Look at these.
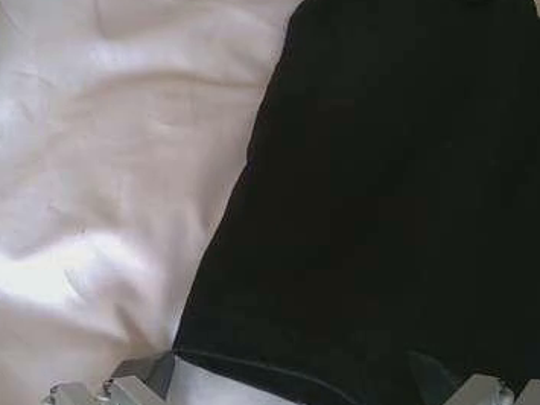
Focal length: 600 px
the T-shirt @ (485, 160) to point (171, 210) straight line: 0.193 m.
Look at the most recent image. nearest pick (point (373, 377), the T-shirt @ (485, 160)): Point (373, 377).
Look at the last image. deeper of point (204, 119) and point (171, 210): Point (204, 119).
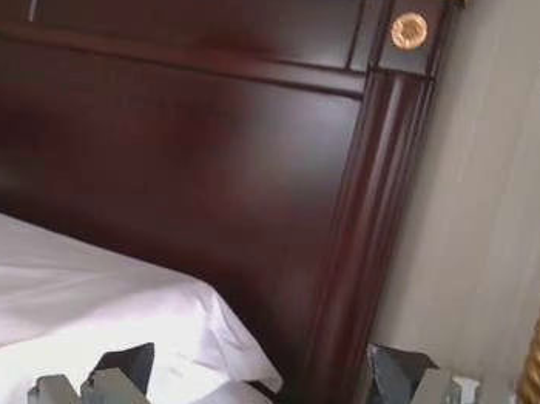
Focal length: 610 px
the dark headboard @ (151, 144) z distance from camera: 0.939 m.
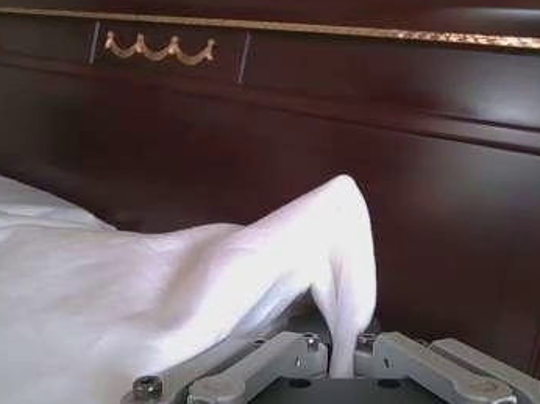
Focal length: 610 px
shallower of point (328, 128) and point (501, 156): Point (501, 156).
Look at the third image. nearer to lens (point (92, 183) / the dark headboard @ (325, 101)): The dark headboard @ (325, 101).
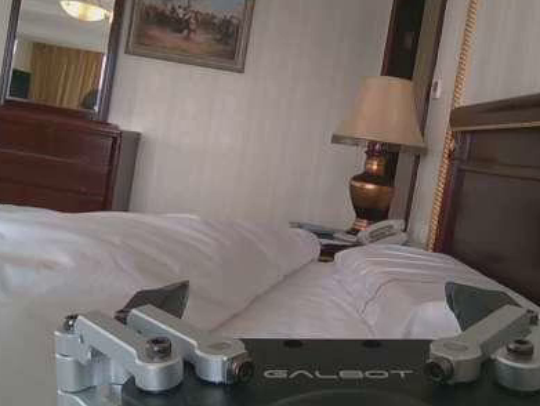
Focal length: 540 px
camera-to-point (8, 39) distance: 3.533 m.
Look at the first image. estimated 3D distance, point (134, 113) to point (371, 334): 0.144 m.
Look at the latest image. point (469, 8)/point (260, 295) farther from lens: Point (469, 8).
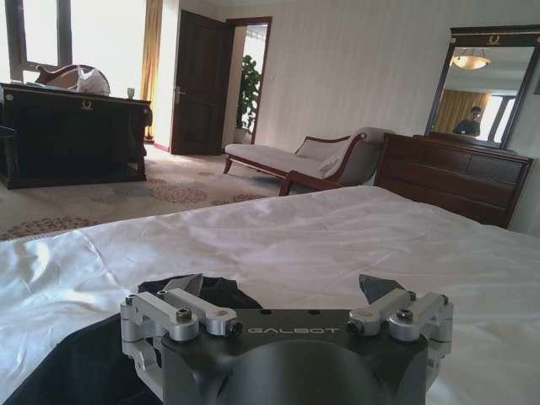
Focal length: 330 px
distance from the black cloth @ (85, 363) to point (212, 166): 4.414 m.
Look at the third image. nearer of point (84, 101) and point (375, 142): Point (375, 142).
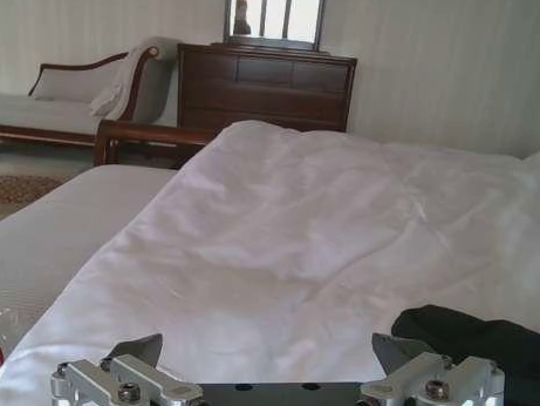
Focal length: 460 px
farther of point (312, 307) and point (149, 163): Point (149, 163).
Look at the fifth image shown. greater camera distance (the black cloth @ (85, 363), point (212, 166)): Point (212, 166).
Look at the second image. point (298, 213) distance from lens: 0.842 m.
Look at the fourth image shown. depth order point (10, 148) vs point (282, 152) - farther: Point (282, 152).
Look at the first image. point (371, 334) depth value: 0.236 m.
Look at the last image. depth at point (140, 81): 2.875 m.
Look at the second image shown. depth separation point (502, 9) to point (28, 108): 0.238 m.
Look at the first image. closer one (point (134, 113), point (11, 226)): Point (11, 226).
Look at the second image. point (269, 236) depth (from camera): 0.860 m.
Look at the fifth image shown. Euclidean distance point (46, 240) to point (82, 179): 2.634 m.
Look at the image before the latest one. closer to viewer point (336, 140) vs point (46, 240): Point (46, 240).
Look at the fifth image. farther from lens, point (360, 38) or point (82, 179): Point (360, 38).
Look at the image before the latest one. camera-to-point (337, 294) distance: 0.653 m.
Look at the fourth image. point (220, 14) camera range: 3.603 m.
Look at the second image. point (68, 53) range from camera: 1.007 m.
